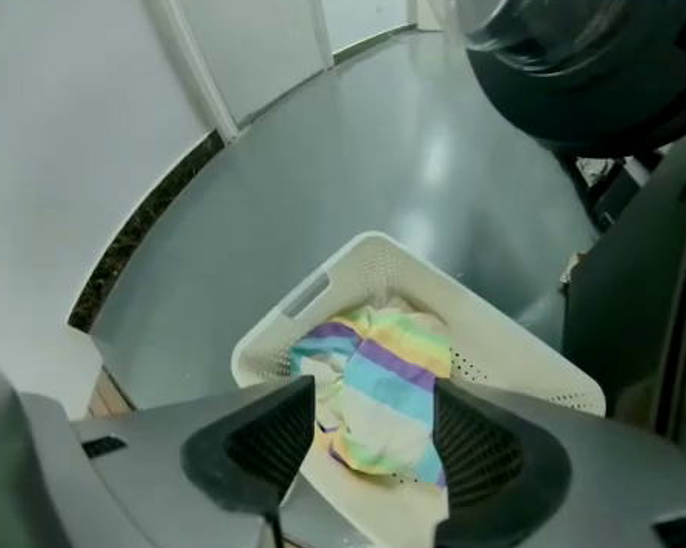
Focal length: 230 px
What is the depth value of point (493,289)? Around 36.8 cm
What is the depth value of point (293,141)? Around 80.3 cm
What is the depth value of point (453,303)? Around 26.2 cm
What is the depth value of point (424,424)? Around 23.3 cm
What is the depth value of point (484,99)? Around 75.2 cm
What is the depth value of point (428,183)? Around 53.7 cm
